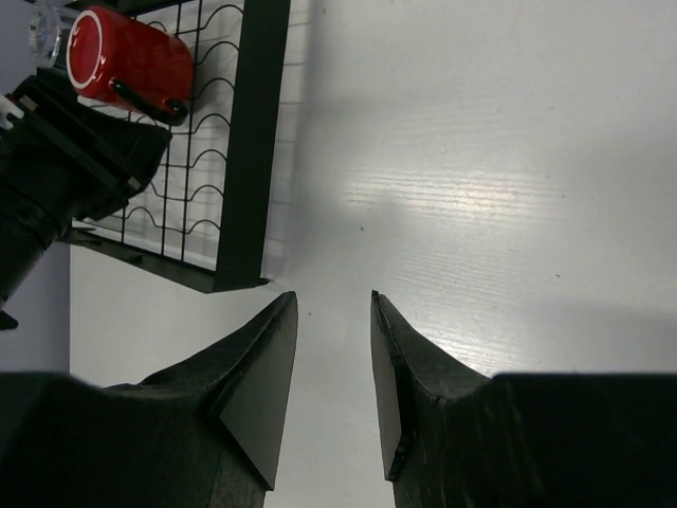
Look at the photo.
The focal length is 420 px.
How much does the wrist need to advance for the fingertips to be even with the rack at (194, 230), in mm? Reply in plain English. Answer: About 223 millimetres along the axis.
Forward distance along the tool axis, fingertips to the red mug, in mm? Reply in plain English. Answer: 289 millimetres in the pointing direction.
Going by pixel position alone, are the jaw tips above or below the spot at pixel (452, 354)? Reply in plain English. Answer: In the camera image, the jaw tips are above the spot at pixel (452, 354).
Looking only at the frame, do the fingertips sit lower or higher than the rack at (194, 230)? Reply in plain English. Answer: In the frame, the fingertips appear lower than the rack at (194, 230).
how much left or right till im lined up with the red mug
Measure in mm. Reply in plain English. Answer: For the red mug: 199 millimetres left.
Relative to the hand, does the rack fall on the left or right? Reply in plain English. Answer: Confirmed: left.
